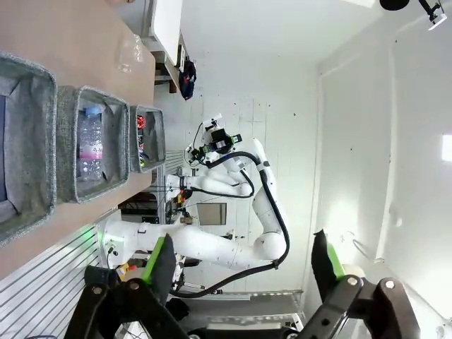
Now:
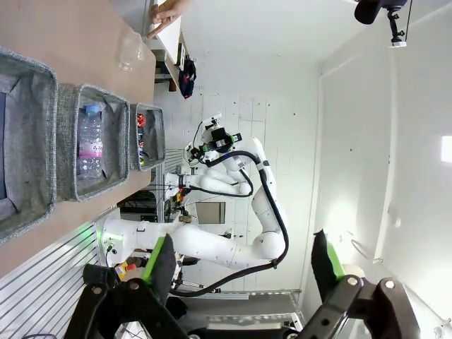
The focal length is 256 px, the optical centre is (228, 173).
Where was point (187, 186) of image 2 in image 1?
[188, 187]
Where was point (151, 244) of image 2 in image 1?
[152, 245]
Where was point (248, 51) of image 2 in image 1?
[248, 52]
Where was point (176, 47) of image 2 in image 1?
[175, 49]
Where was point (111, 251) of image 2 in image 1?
[113, 252]
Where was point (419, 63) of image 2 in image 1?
[419, 62]
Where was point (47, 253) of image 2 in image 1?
[48, 255]
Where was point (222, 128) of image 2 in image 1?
[222, 129]
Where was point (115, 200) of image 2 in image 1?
[116, 202]
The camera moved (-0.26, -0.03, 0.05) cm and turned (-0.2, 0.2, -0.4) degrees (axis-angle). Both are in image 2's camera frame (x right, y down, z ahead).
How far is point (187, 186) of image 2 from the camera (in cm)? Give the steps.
Match in image 1: (188, 187)
Lens distortion: small
With the camera's turn undone = (188, 187) rotated by (0.2, -0.2, 0.4) degrees = (187, 186)
Disparity in x = 187 - 187 = 0 px, too small to triangulate
Depth ≈ 217.4 cm
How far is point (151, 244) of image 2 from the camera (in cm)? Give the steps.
Match in image 1: (152, 245)
Lens distortion: small
With the camera's turn undone = (152, 245) rotated by (0.2, -0.2, 0.4) degrees = (151, 244)
Disparity in x = 151 - 151 = 0 px, too small to triangulate
Depth ≈ 94.0 cm
